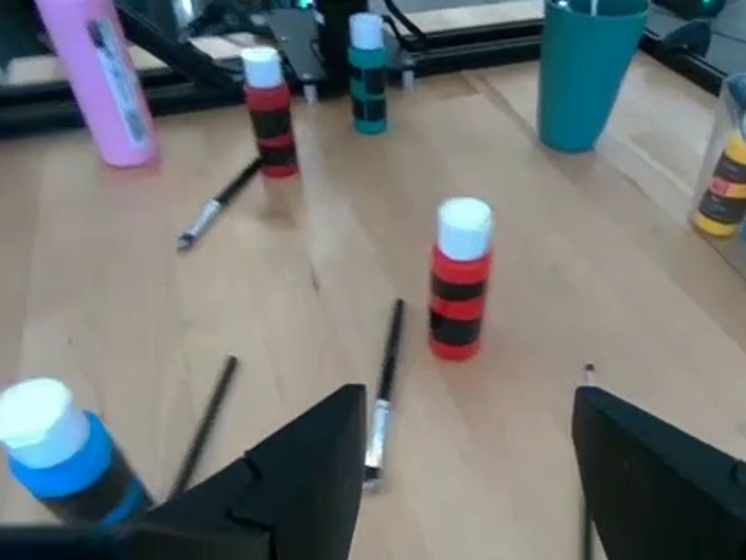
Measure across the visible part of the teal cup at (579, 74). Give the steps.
True size ≈ 7.0 cm
Edge pixels: (539, 71), (624, 78)
Size in the image = √((624 − 539)² + (78 − 71)²) = 85 px
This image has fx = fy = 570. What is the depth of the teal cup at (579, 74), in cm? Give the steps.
Distance from the camera = focal length × true size / size in the image = 570 × 7.0 / 85 = 46.9 cm
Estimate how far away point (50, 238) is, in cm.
42.8
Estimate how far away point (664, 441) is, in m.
0.08
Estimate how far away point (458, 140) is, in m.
0.54
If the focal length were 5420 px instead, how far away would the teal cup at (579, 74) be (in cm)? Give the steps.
Distance from the camera = focal length × true size / size in the image = 5420 × 7.0 / 85 = 446.4 cm
